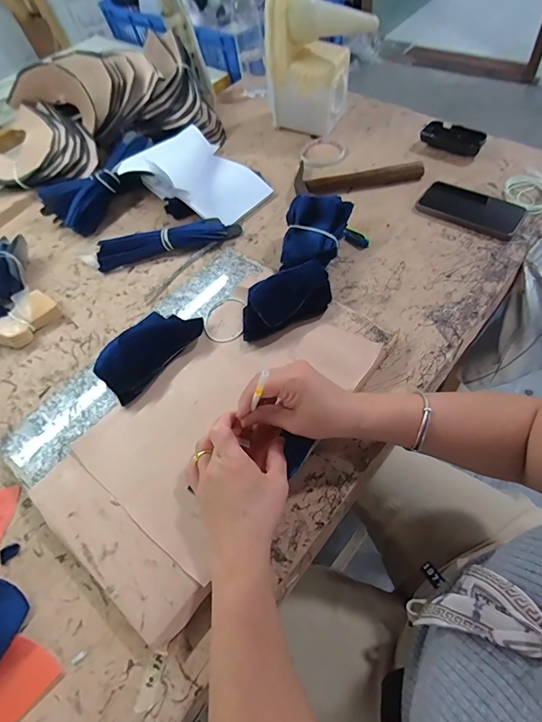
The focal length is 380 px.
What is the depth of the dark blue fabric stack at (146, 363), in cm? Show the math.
Edge pixels: (119, 401), (202, 318)
Physical size ≈ 15.0 cm
Size in pixels = √((202 − 119)² + (401 − 318)²) = 117 px
Distance = focal length × physical size ÷ size in pixels = 380 × 15.0 ÷ 117 = 48.7 cm
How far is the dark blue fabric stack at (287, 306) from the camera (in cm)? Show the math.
Edge pixels: (242, 317), (329, 281)
Physical size ≈ 12.3 cm
Size in pixels = √((329 − 242)² + (317 − 281)²) = 94 px
Distance = focal length × physical size ÷ size in pixels = 380 × 12.3 ÷ 94 = 49.7 cm
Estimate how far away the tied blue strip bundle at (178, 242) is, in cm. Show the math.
Edge pixels: (96, 259), (240, 227)
Physical size ≈ 23.8 cm
Size in pixels = √((240 − 96)² + (259 − 227)²) = 148 px
Distance = focal length × physical size ÷ size in pixels = 380 × 23.8 ÷ 148 = 61.1 cm
